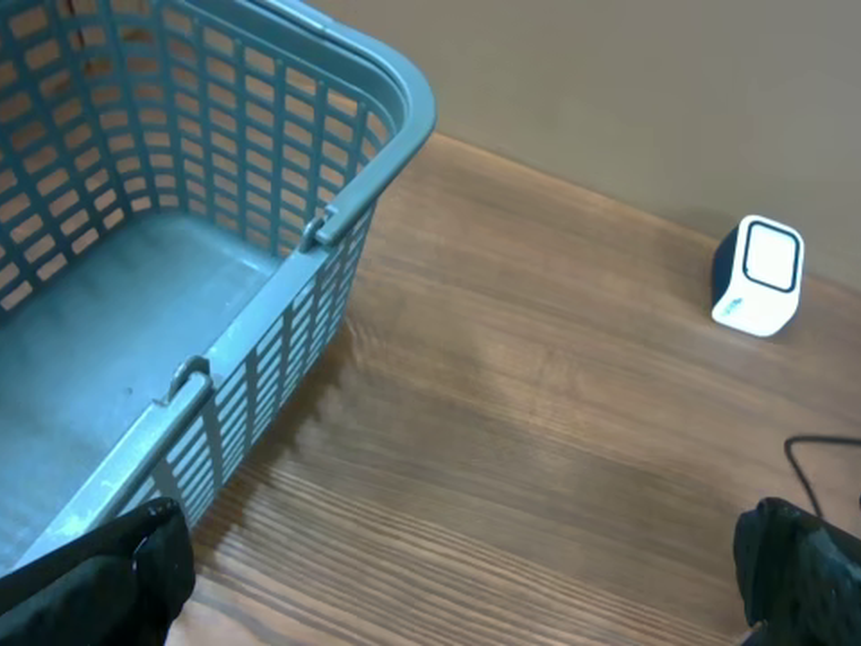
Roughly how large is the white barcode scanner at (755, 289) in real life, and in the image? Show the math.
True span ≈ 14.6 cm
Edge pixels: (752, 334), (761, 216)
Span in the image = sqrt((761 - 752)^2 + (334 - 216)^2) = 118 px
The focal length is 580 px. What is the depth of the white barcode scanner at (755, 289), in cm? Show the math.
Depth = focal length * true span / span in the image = 580 * 14.6 / 118 = 71.8 cm
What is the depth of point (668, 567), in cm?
53.6
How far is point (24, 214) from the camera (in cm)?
47.4
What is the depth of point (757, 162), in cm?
71.9
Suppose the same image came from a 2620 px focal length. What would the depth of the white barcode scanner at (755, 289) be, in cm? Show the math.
Depth = focal length * true span / span in the image = 2620 * 14.6 / 118 = 324.2 cm
